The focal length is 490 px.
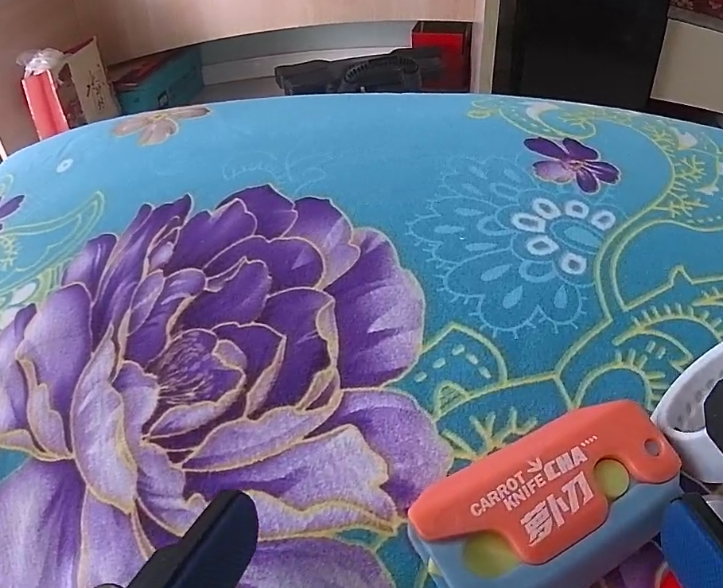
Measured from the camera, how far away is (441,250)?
0.182 meters

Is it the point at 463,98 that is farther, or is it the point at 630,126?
the point at 463,98

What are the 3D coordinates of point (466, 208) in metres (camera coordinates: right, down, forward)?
(0.042, -0.036, 0.196)

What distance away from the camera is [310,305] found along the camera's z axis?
172 millimetres

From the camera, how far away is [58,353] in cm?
17.1

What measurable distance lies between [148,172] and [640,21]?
3.551 ft

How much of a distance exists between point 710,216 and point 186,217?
24.4 cm

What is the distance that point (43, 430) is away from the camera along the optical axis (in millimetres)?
146

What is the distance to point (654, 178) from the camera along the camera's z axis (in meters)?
0.201

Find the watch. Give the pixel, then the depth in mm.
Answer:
(719, 362), 111 mm

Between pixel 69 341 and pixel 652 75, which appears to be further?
pixel 652 75

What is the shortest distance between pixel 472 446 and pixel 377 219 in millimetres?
104

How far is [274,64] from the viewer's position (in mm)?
1445

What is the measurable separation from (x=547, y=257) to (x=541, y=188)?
1.71 inches

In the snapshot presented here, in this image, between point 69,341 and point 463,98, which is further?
point 463,98

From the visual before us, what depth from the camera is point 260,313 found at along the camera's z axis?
172 millimetres

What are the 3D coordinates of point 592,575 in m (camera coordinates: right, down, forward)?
(0.052, 0.066, 0.091)

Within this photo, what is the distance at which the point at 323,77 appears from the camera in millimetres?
1050
